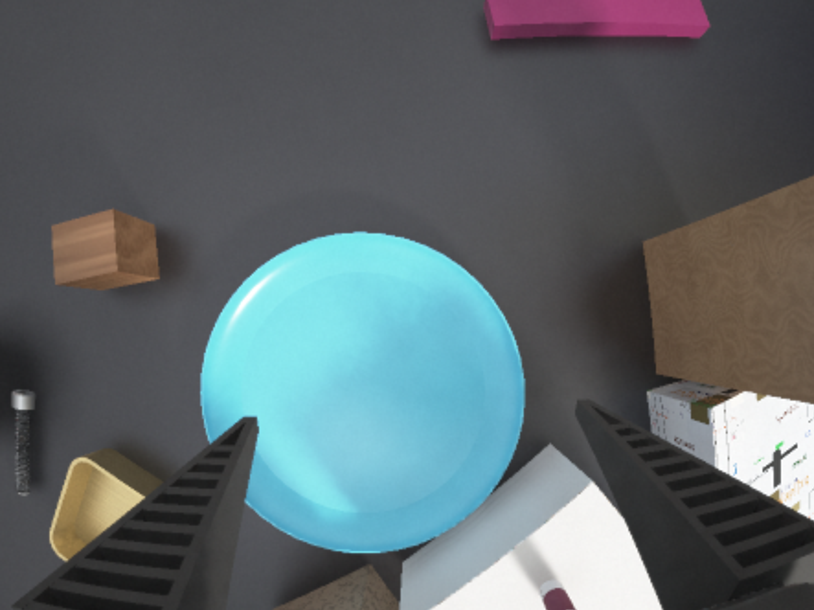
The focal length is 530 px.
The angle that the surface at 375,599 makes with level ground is 90°.
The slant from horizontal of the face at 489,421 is 18°.
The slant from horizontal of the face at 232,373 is 20°.
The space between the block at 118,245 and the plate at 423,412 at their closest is 48 mm.
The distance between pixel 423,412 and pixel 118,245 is 170 mm.
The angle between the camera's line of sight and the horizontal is 88°.
